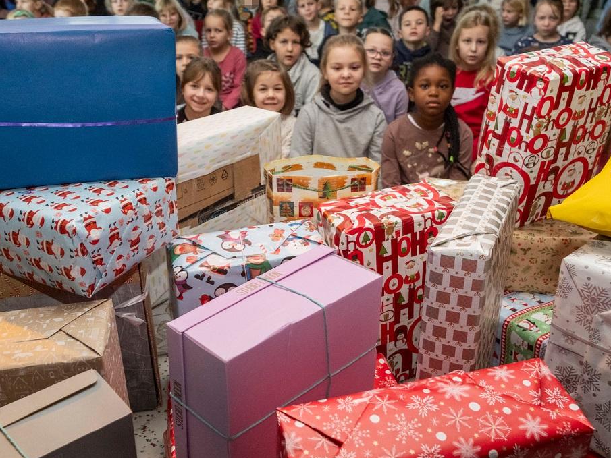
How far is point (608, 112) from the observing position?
1.92 metres

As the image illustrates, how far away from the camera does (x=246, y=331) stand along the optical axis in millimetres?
1156

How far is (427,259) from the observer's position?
1.43m

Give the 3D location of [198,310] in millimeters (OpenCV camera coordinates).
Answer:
(-210, 161, 1218)

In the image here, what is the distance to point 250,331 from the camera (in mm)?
1156

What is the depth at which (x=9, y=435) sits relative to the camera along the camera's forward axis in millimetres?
1020

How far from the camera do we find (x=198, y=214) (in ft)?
6.56

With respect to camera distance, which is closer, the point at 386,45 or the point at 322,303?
the point at 322,303

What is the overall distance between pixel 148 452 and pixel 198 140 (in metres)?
0.92

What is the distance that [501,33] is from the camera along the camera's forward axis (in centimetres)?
481

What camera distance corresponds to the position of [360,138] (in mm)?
2687

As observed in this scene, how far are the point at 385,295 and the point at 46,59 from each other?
102 cm

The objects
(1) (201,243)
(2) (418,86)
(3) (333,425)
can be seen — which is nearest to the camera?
(3) (333,425)

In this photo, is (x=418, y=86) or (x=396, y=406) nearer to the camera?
(x=396, y=406)

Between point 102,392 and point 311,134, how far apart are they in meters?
1.79

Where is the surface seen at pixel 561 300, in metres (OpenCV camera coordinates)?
(0.55, 0.15, 1.37)

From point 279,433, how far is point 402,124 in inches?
68.6

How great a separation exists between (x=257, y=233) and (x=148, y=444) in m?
0.65

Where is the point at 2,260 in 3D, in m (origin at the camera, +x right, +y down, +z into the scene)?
(-0.75, 0.08, 1.51)

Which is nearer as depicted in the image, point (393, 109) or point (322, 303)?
point (322, 303)

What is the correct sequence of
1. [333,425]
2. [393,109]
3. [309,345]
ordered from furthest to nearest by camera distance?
[393,109] → [309,345] → [333,425]

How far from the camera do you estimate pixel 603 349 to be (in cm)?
133

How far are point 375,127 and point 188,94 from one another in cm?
84
